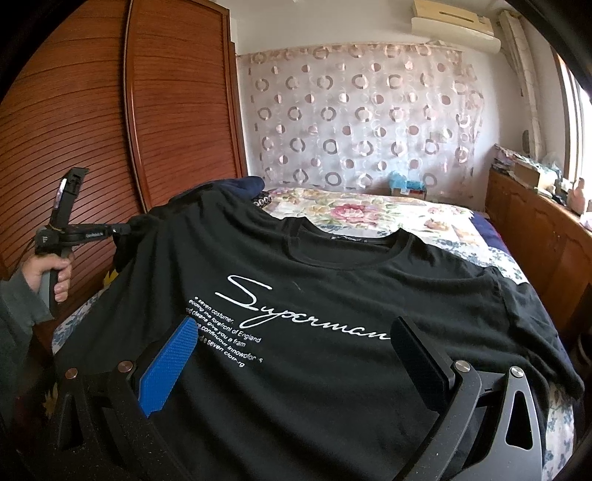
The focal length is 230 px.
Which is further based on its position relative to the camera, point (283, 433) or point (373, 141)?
point (373, 141)

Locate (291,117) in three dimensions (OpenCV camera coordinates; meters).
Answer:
(-0.029, -1.254, 1.876)

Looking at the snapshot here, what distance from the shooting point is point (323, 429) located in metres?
0.146

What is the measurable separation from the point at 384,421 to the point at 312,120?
84.82 inches

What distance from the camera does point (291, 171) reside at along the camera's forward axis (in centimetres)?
216.9

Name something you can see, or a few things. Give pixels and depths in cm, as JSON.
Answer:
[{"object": "shirt", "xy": [296, 296], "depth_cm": 30.1}]

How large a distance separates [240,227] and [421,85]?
1.995 metres

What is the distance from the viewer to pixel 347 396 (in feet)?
0.568

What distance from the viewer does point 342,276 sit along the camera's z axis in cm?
32.7

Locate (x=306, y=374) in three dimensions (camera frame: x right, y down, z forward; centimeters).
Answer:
(1.2, 11.6, 20.1)

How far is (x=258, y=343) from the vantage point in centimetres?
23.8

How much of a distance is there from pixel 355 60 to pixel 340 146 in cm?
84.6

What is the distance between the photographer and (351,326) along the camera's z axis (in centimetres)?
24.7

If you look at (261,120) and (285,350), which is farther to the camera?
(261,120)

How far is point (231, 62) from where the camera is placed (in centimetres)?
99.0

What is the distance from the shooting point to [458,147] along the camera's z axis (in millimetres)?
1473

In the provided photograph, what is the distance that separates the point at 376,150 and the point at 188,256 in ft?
6.337

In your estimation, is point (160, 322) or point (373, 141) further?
point (373, 141)
